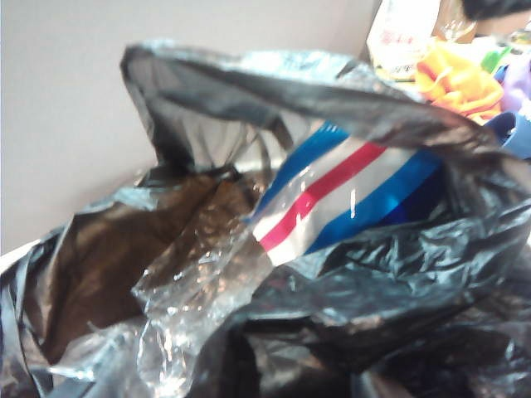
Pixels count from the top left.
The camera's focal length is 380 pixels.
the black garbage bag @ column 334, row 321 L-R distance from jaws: 2 centimeters right
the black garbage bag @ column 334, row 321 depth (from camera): 8 centimeters
